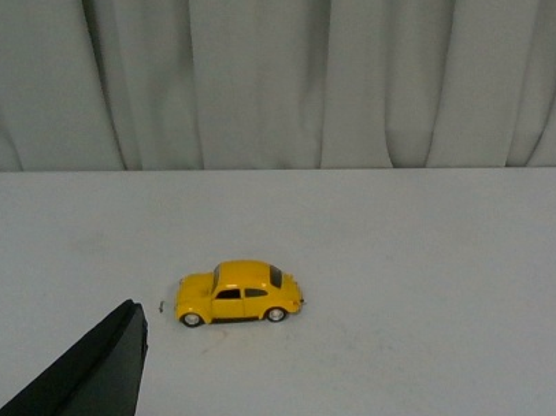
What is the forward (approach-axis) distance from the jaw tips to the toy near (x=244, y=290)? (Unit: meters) 0.232 m
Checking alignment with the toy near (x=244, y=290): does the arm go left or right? left
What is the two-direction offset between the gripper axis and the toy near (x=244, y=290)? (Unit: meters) 0.048 m left, 0.201 m down
